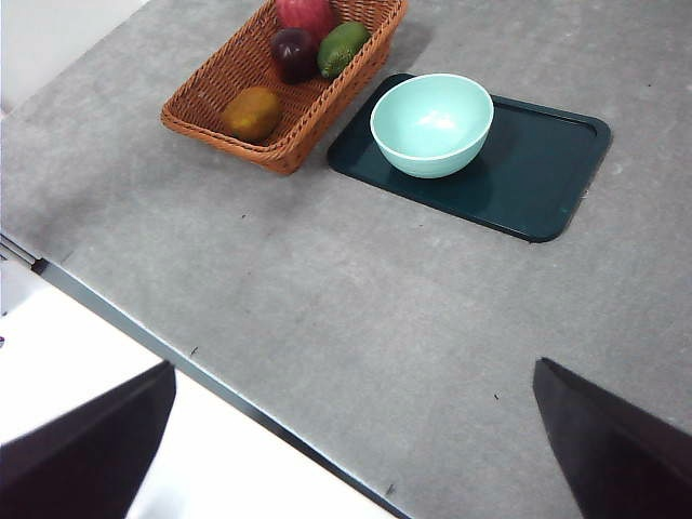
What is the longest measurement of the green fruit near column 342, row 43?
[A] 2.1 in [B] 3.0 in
B

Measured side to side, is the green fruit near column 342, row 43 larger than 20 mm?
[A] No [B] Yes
B

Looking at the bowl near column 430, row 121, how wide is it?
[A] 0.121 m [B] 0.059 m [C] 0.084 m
A

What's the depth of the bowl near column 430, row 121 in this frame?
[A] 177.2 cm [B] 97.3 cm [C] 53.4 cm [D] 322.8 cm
C

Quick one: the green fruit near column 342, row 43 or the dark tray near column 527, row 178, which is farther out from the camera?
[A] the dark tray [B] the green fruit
B

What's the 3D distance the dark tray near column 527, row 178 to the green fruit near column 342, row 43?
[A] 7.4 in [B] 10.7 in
B

